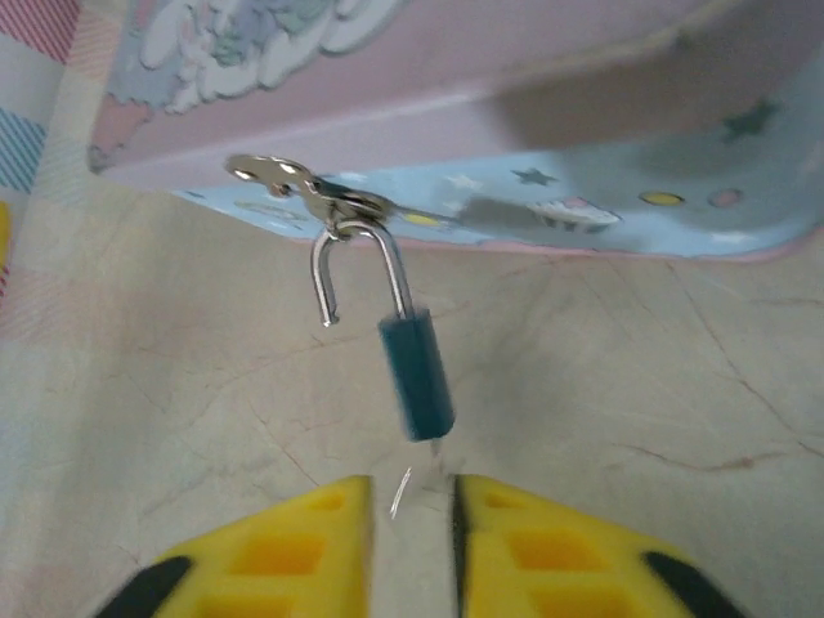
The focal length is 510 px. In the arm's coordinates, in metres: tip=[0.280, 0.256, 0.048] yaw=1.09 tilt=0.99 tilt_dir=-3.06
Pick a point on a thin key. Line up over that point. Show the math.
Thin key: pixel (434, 453)
Spot straight below the gripper: (515, 496)
Offset right in the image ≈ -0.024 m
Offset up in the image ≈ 0.011 m
Image right, in the arm's axes = (cos(yaw), sin(yaw)) = (cos(1.09), sin(1.09)) = (0.462, 0.887)
Image up, in the arm's axes = (-sin(yaw), cos(yaw)) = (-0.887, 0.462)
Move = offset right · image right + offset up · image up = -0.024 · (0.462, 0.887) + 0.011 · (-0.887, 0.462) = (-0.021, -0.016) m
Goal = tip + move = (0.280, 0.256) + (-0.021, -0.016) = (0.259, 0.240) m
Distance to move = √((-0.021)² + (-0.016)²) = 0.026 m
Already lined up (within 0.02 m)? 0.026 ≥ 0.02, so no
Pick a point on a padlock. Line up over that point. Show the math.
Padlock: pixel (415, 368)
Spot straight below the gripper: (515, 496)
Offset right in the image ≈ -0.001 m
Offset up in the image ≈ 0.025 m
Image right, in the arm's axes = (cos(yaw), sin(yaw)) = (cos(1.09), sin(1.09)) = (0.462, 0.887)
Image up, in the arm's axes = (-sin(yaw), cos(yaw)) = (-0.887, 0.462)
Move = offset right · image right + offset up · image up = -0.001 · (0.462, 0.887) + 0.025 · (-0.887, 0.462) = (-0.023, 0.011) m
Goal = tip + move = (0.280, 0.256) + (-0.023, 0.011) = (0.257, 0.267) m
Distance to move = √((-0.023)² + 0.011²) = 0.025 m
Already lined up (within 0.02 m)? 0.025 ≥ 0.02, so no
